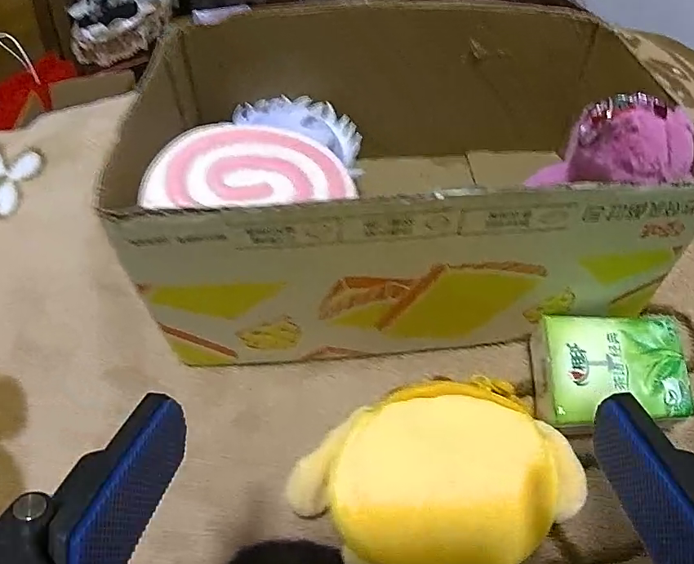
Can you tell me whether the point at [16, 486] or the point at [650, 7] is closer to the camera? point at [16, 486]
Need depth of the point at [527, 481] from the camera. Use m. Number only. 0.162
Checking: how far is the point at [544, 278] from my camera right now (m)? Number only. 0.198
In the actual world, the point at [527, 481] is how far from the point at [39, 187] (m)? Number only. 0.358
